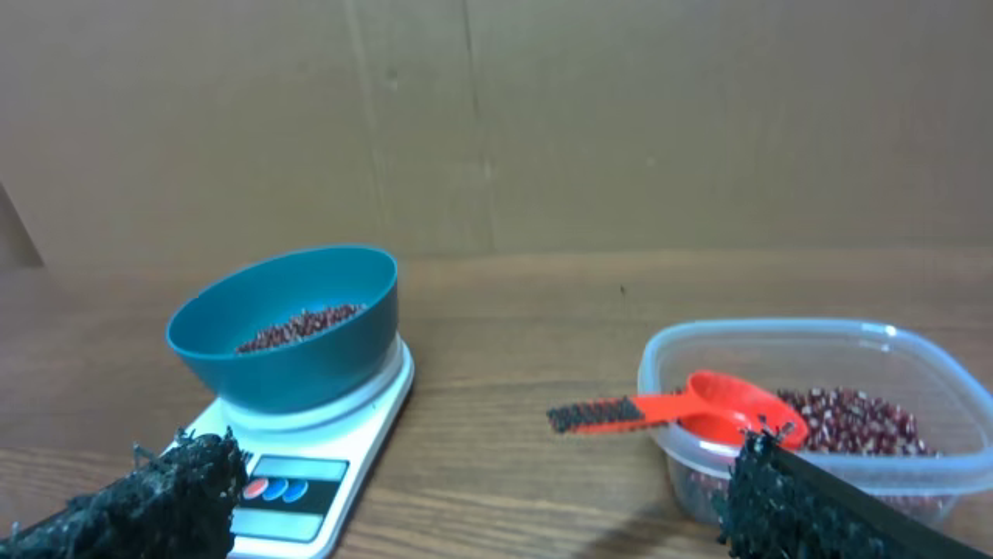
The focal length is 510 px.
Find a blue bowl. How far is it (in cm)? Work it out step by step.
Pixel: (281, 379)
Edge pixels: (192, 369), (396, 294)
Span in pixels = √((396 - 192)² + (369 - 294)²) = 217 px
Physical span ≈ 13.6 cm
Depth = focal length × physical span / span in pixels = 510 × 13.6 / 217 = 32.0 cm
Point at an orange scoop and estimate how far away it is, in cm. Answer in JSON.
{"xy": [722, 409], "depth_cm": 28.2}
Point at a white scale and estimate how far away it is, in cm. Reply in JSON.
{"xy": [315, 447], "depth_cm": 33.8}
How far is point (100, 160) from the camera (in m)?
0.744
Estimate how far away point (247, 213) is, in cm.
72.3
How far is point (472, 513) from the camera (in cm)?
30.2
